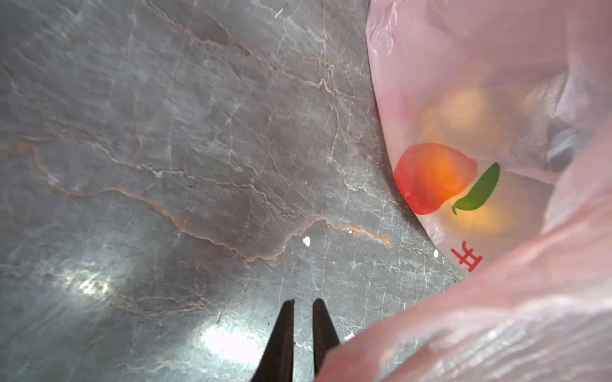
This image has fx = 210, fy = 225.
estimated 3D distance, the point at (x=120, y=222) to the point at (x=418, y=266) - 9in
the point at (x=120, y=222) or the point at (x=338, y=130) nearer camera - The point at (x=120, y=222)
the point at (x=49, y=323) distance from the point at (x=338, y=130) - 7in
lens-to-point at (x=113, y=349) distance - 4in
